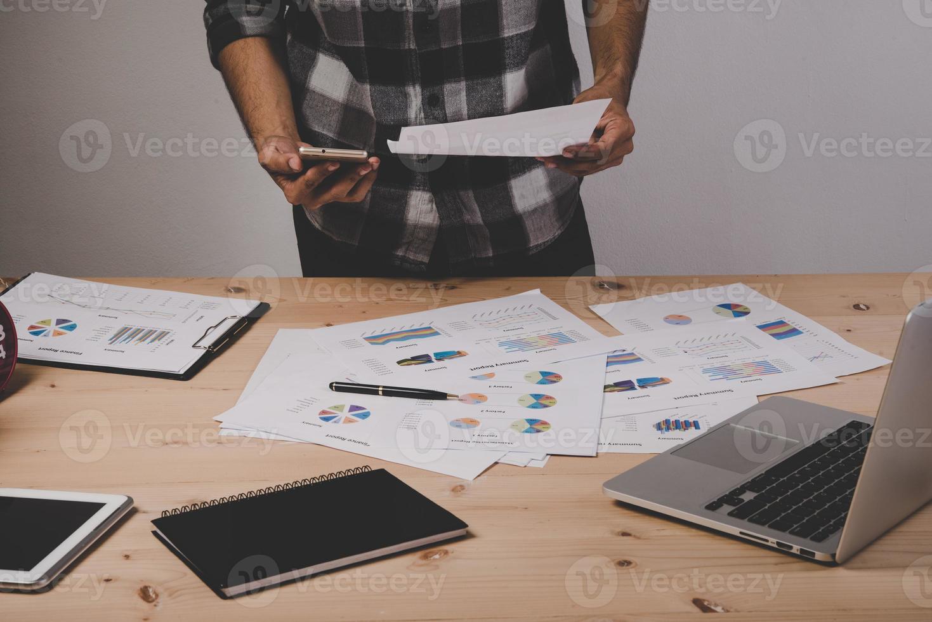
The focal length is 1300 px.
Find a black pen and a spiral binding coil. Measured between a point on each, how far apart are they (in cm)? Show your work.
Black pen: at (391, 391), depth ≈ 127.9 cm
Spiral binding coil: at (264, 490), depth ≈ 109.7 cm
Offset in the image plane ≈ 12.0 cm
Depth offset = 127.9 - 109.7 = 18.2 cm
Total distance = sqrt(offset in the image plane^2 + depth offset^2) = sqrt(12.0^2 + 18.2^2) = 21.8 cm
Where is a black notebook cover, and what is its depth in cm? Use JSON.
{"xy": [303, 529], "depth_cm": 103.9}
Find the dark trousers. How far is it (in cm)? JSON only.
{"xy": [437, 266], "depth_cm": 173.8}
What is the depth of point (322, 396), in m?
1.28
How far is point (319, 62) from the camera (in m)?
1.68
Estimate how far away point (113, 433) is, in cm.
121.1
